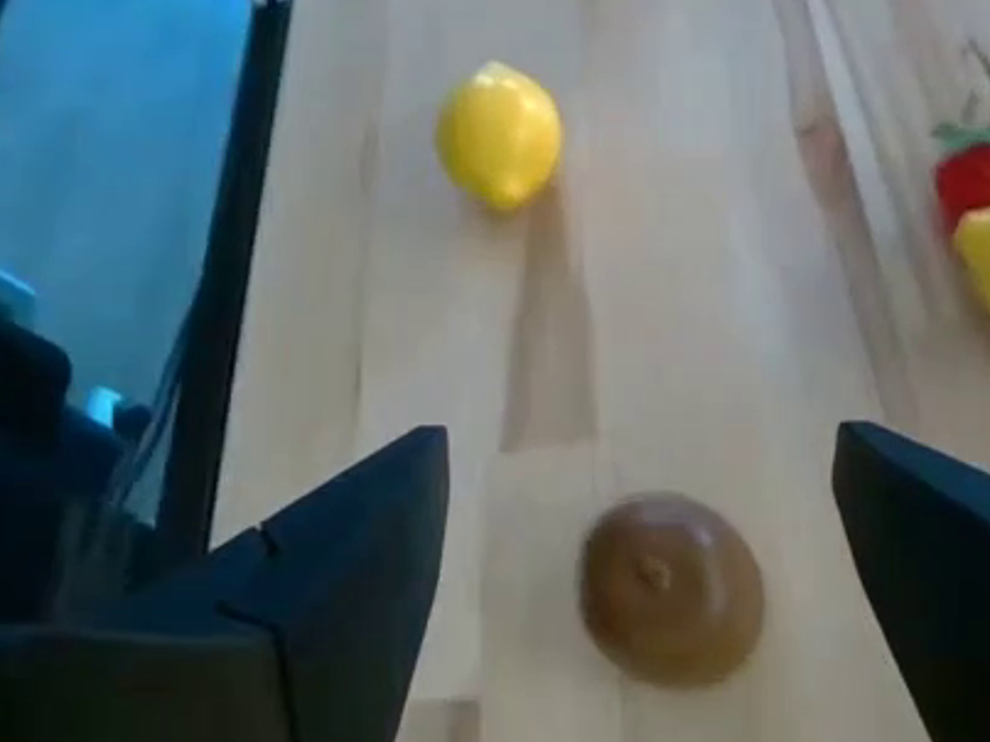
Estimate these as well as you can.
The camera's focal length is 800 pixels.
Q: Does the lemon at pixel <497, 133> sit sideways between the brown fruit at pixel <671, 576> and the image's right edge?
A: no
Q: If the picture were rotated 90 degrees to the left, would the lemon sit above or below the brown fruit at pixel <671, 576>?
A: below
